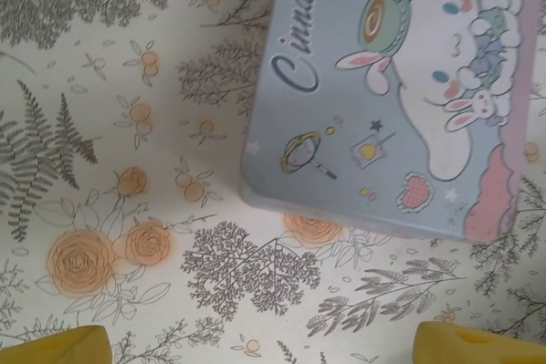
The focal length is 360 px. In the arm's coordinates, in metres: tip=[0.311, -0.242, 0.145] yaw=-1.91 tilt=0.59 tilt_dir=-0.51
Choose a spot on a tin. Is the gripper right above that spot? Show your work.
Tin: at (390, 108)
Spot straight below the gripper: (239, 291)
Gap right in the picture: about 0.065 m
Gap up in the picture: about 0.087 m
Picture right, in the arm's axes = (cos(yaw), sin(yaw)) = (cos(-1.91), sin(-1.91)) = (-0.333, -0.943)
Picture up, in the arm's axes = (-sin(yaw), cos(yaw)) = (0.943, -0.333)
Move = gap right * picture right + gap up * picture up = 0.065 * (-0.333, -0.943) + 0.087 * (0.943, -0.333) = (0.060, -0.090) m
New position = tip + move = (0.311, -0.242) + (0.060, -0.090) = (0.371, -0.332) m
Length of the move = sqrt(0.060^2 + (-0.090)^2) = 0.108 m
Lined up (within 0.02 m)? 0.108 >= 0.02, so no
